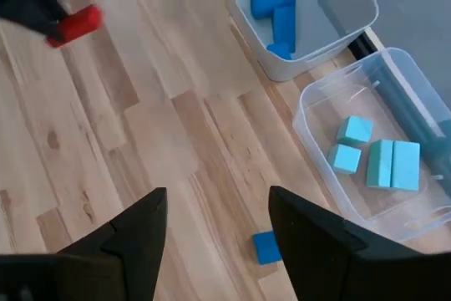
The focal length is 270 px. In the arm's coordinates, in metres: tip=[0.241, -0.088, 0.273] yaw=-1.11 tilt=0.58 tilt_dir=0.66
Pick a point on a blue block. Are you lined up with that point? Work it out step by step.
Blue block: at (406, 150)
Where the gripper would land: (228, 205)
Offset right in the image ≈ 0.227 m
Offset up in the image ≈ 0.068 m
Image right, in the arm's axes = (cos(yaw), sin(yaw)) = (cos(-1.11), sin(-1.11)) = (0.445, -0.896)
Image up, in the arm's axes = (-sin(yaw), cos(yaw)) = (0.896, 0.445)
Move = offset right × image right + offset up × image up = 0.227 × (0.445, -0.896) + 0.068 × (0.896, 0.445) = (0.162, -0.173) m
Target = tip + move = (0.241, -0.088) + (0.162, -0.173) = (0.403, -0.261) m
Length of the move = √(0.162² + (-0.173)²) = 0.237 m
Lined up (within 0.02 m)? 0.237 ≥ 0.02, so no
